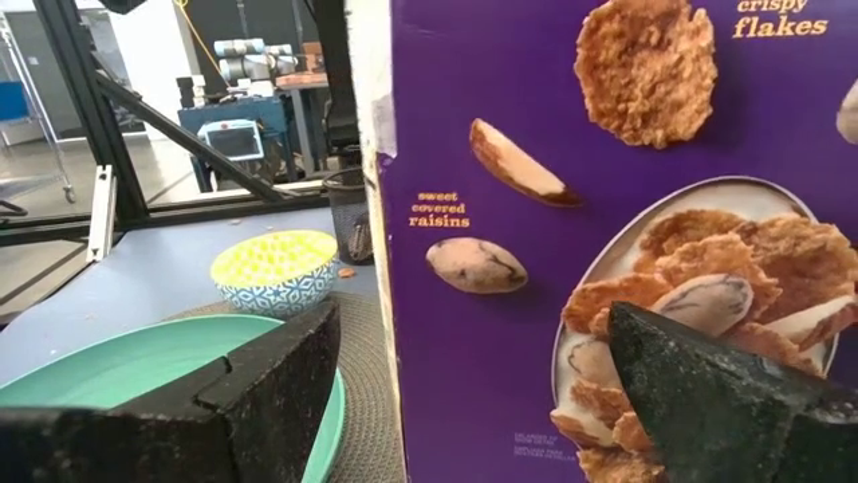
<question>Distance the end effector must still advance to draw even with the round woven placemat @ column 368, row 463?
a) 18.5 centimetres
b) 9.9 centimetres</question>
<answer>b</answer>
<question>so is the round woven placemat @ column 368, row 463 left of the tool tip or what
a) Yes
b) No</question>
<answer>a</answer>
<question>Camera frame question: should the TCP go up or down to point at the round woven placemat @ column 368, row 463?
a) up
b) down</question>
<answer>b</answer>
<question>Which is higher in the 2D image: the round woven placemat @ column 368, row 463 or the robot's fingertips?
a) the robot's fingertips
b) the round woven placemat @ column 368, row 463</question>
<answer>a</answer>
